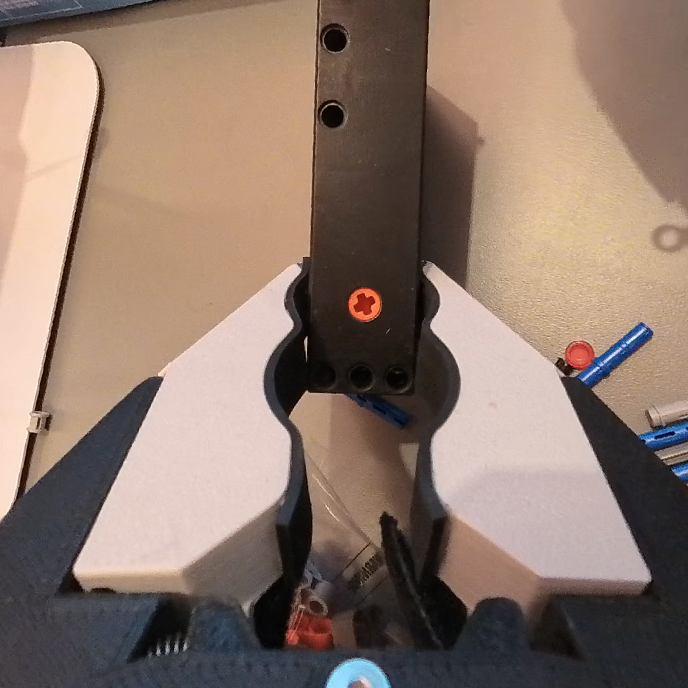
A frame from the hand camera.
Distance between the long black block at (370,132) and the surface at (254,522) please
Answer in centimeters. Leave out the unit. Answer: 8.3
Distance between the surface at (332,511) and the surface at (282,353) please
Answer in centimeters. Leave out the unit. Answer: 9.3
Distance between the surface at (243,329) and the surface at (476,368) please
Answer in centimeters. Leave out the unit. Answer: 4.6
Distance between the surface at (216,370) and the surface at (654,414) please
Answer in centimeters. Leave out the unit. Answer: 11.4
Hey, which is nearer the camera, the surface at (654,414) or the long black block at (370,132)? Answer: long black block at (370,132)
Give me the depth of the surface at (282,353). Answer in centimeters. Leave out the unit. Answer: 10.1
